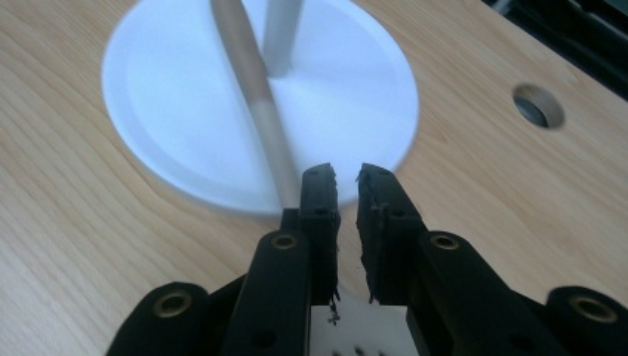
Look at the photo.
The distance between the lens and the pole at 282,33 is 19 cm.
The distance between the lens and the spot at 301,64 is 23 cm.
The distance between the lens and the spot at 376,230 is 8 cm.
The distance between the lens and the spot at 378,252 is 8 cm.
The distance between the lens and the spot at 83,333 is 14 cm.
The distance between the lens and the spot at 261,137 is 19 cm.
